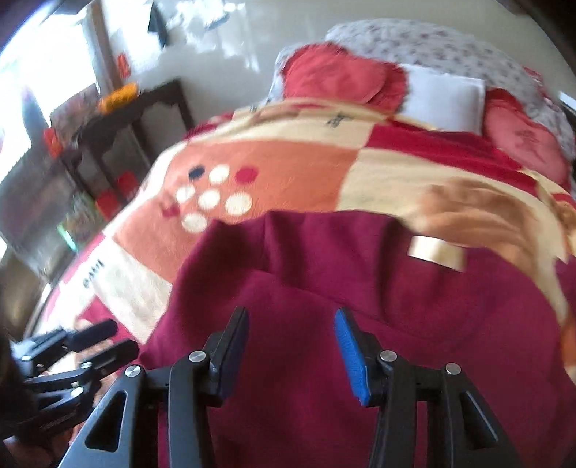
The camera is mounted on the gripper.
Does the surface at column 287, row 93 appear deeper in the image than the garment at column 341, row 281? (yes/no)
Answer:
yes
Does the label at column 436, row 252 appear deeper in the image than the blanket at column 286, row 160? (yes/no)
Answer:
no
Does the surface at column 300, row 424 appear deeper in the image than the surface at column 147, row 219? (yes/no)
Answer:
no
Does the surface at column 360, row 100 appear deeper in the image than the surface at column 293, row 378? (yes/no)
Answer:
yes
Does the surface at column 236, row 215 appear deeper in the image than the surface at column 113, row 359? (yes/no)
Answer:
yes
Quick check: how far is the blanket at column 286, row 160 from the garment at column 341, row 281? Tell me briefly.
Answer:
Straight line: 16.8 centimeters.
